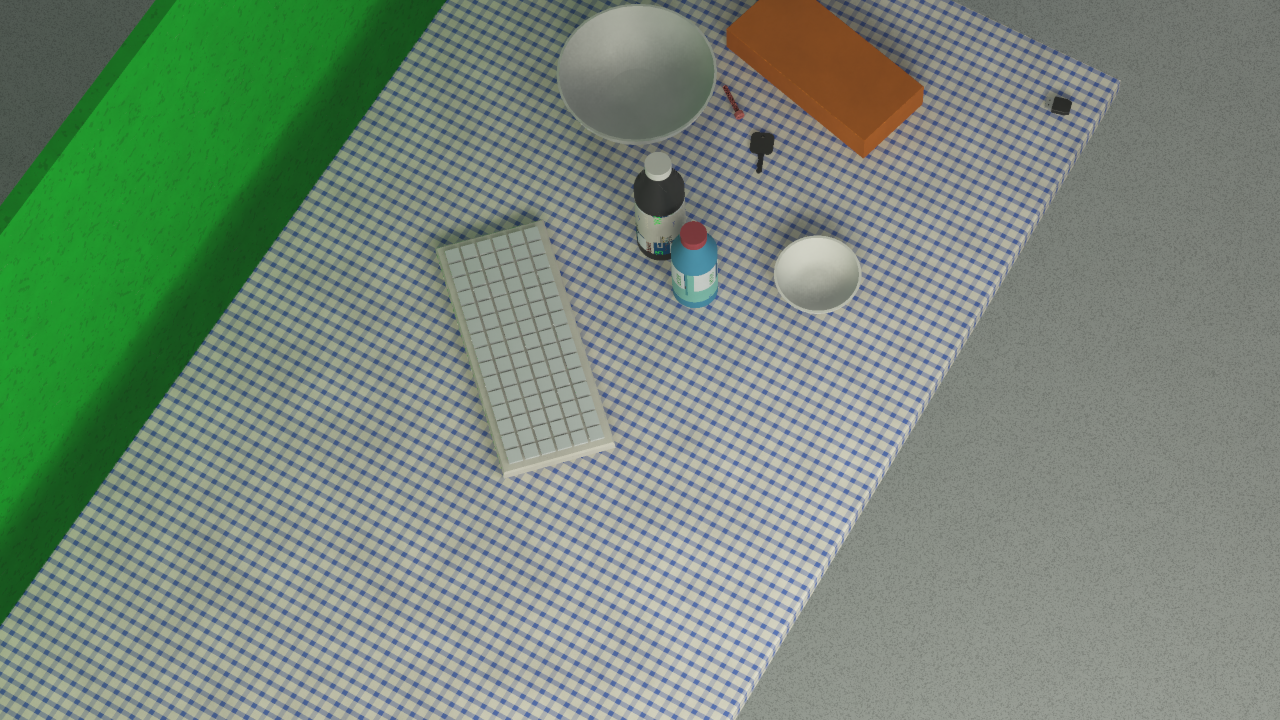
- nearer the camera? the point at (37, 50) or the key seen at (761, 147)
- The key seen at (761, 147) is the nearer one.
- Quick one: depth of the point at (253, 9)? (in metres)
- The depth is 3.99 m.
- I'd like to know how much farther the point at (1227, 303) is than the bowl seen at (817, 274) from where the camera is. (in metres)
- 0.69 m, approximately.
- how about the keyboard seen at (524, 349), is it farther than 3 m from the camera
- Yes
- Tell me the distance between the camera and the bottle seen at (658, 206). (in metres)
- 3.99 m.
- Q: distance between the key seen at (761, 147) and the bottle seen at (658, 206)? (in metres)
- Roughly 0.22 m in a straight line.
